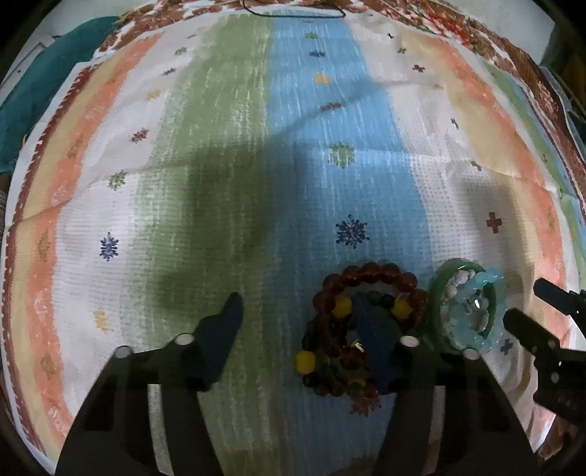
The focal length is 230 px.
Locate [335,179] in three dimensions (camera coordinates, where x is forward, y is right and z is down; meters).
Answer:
(0.154, 0.027, -0.044)

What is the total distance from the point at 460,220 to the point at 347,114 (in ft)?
0.43

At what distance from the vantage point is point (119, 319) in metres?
0.12

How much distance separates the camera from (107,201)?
14.0cm

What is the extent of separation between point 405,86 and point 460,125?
7.6 cm

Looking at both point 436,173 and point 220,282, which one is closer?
point 220,282

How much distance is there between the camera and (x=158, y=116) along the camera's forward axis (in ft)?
0.55

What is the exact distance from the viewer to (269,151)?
15.9cm

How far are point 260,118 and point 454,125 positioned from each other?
0.20m

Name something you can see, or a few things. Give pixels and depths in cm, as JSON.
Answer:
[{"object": "striped cloth", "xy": [227, 154], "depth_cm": 15.8}]

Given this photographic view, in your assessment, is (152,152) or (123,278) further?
(152,152)

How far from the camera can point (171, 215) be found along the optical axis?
0.14 metres

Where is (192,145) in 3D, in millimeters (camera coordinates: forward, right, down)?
(159, -86, -79)

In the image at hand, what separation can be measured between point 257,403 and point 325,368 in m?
0.05

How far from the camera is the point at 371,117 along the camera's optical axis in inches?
6.69

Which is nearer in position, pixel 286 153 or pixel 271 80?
pixel 286 153

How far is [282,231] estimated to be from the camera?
144 millimetres

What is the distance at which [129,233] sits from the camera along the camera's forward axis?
0.14m
